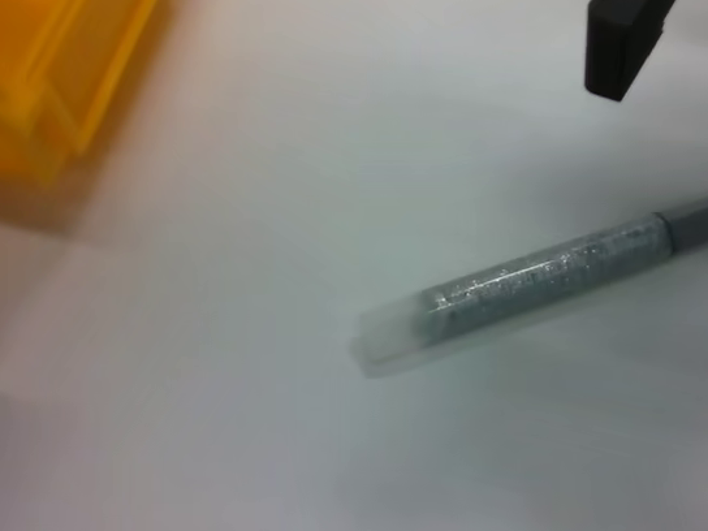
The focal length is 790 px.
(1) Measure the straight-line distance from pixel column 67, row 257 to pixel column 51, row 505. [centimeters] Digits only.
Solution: 7.5
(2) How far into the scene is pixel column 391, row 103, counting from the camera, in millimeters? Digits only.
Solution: 277
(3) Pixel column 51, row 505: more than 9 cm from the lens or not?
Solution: yep
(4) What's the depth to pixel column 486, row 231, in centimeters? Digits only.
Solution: 25.4
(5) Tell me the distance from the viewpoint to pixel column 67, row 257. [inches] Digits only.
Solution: 9.7
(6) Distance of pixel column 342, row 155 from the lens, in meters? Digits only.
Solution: 0.266
